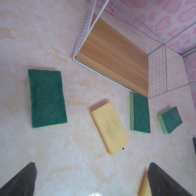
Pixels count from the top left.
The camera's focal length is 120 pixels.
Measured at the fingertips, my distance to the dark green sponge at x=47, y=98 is 0.185 meters.
